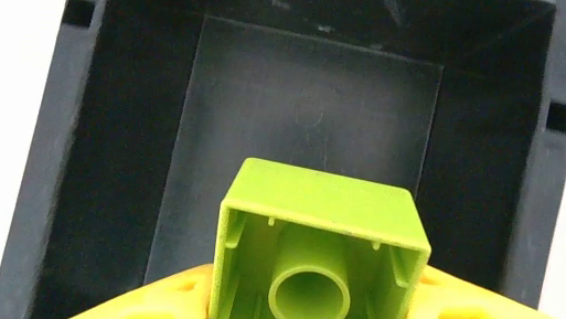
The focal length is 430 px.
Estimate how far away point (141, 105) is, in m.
0.131
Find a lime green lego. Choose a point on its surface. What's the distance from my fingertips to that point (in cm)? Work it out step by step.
Where the fingertips would meet: at (300, 288), depth: about 9.3 cm
Lime green lego: at (321, 252), depth: about 7.0 cm
Forward = object depth - fingertip depth = 7.0 - 9.3 = -2.3 cm
Right of the fingertips: about 0.3 cm
Down from the fingertips: about -1.4 cm
Total distance = sqrt(forward^2 + right^2 + down^2) = sqrt((-2.3)^2 + 0.3^2 + (-1.4)^2) = 2.7 cm
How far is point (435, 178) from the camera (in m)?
0.154
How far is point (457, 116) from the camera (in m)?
0.144
